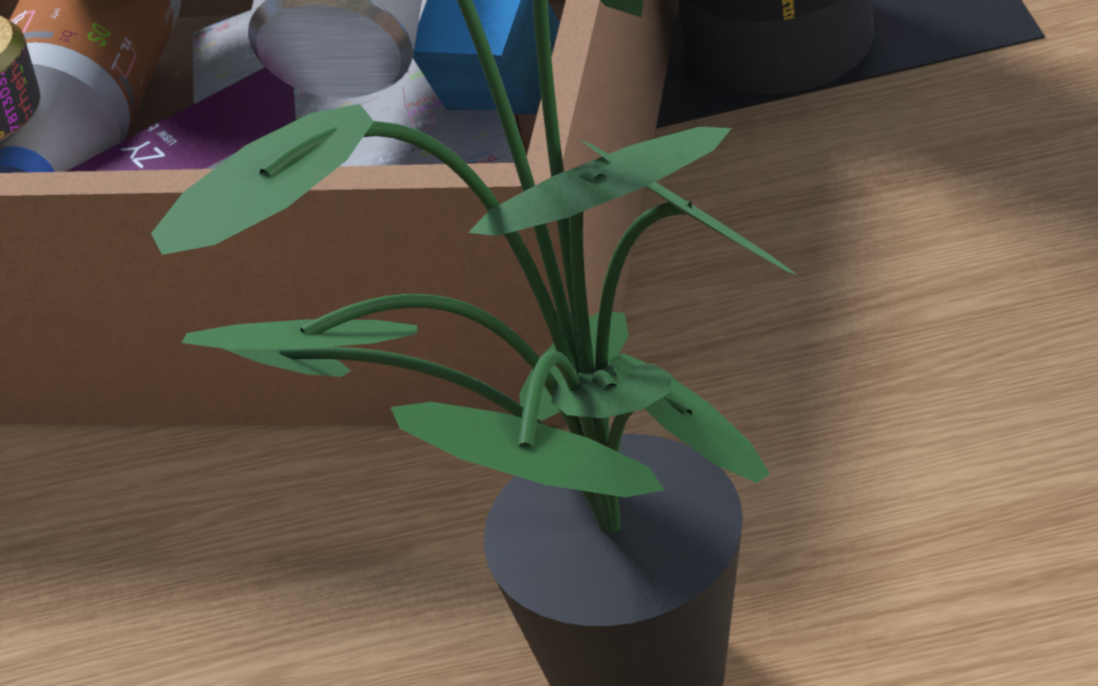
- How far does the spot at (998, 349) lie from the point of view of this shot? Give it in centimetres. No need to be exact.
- 89 cm
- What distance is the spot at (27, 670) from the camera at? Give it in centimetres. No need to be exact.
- 84 cm
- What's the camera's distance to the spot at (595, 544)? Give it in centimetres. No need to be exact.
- 74 cm
